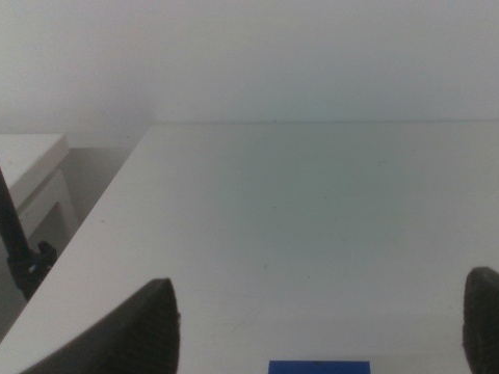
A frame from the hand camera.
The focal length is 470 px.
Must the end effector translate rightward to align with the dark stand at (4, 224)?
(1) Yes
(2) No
2
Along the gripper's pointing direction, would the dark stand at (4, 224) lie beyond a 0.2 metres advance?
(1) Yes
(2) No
1
